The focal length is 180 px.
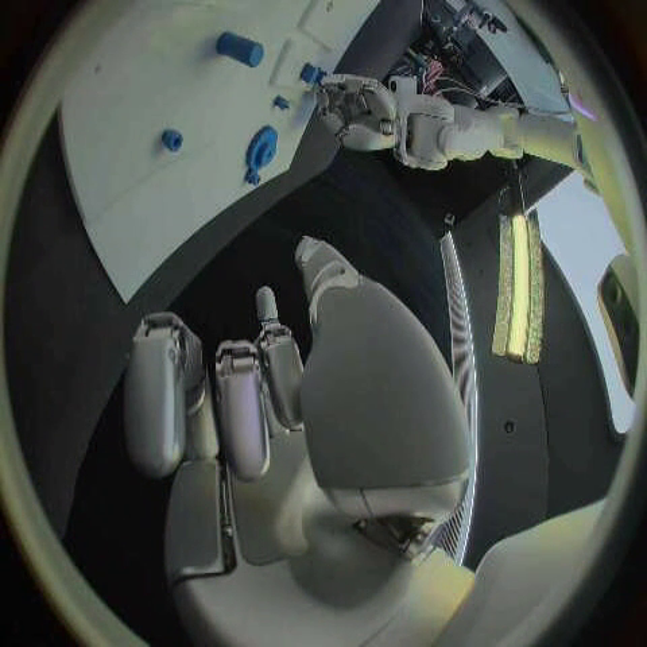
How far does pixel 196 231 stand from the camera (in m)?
0.218

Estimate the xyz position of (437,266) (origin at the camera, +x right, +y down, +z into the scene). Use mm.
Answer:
(1446, -551, 1893)

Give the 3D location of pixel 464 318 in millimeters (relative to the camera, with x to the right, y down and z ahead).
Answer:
(1476, -32, 1489)

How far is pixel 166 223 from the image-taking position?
0.497ft

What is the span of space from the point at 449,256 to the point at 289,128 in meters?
2.595

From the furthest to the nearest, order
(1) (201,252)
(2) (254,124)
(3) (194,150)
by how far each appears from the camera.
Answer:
(1) (201,252), (2) (254,124), (3) (194,150)

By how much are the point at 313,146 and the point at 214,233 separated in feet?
1.131

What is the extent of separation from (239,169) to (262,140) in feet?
0.160

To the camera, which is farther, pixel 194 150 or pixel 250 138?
pixel 250 138

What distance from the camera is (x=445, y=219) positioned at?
2.183 meters

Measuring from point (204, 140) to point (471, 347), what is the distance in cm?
193.5

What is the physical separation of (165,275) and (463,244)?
287.3 centimetres

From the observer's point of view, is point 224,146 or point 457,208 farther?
point 457,208

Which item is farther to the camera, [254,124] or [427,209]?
[427,209]

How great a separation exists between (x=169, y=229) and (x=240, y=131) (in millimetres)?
130

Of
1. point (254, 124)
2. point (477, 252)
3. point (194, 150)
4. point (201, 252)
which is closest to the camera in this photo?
point (194, 150)

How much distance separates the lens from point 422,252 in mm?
1735

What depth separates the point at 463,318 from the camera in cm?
150.2

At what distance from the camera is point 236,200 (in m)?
0.275

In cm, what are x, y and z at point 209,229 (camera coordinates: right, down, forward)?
(-18.6, -12.7, 26.3)

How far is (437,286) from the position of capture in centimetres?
169.6

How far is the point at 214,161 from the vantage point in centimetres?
16.4

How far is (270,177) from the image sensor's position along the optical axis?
1.082 ft
